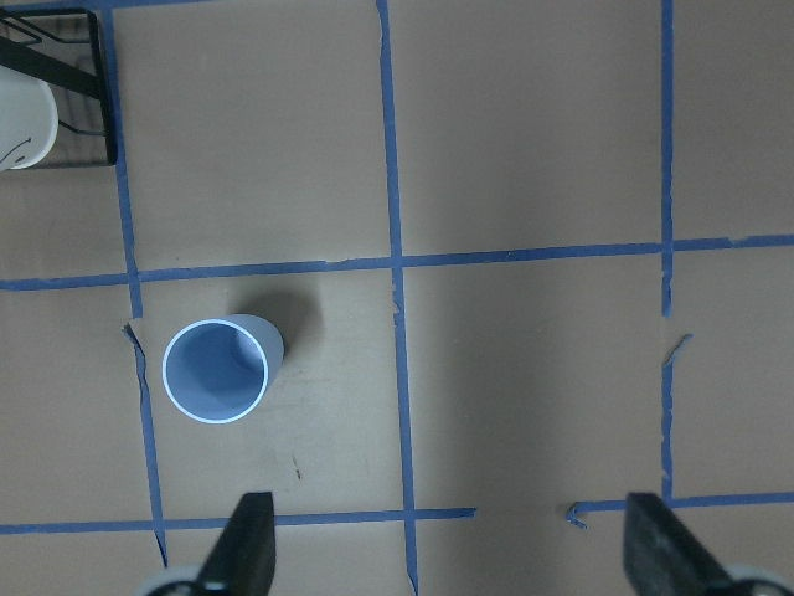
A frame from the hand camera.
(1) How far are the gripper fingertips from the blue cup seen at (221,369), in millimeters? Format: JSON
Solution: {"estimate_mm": 391}
